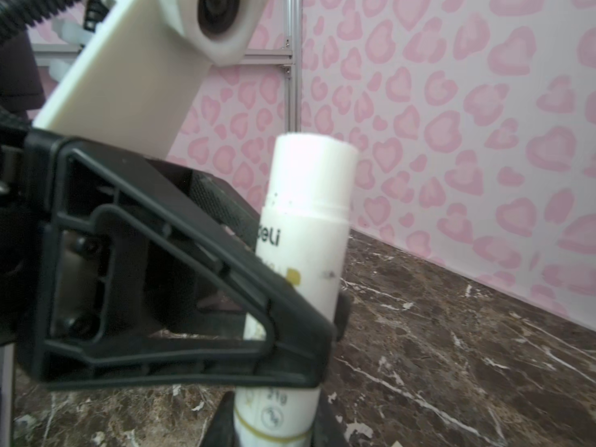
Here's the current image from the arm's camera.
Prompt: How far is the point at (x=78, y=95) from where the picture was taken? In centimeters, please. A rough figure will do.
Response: 8cm

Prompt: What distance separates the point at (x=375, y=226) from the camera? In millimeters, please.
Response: 737mm

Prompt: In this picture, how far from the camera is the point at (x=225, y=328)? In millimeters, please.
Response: 103mm

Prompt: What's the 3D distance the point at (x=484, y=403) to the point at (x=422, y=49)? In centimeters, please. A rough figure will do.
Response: 56cm

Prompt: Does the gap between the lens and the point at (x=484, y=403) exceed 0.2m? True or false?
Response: true

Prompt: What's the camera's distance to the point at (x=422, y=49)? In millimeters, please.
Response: 563mm

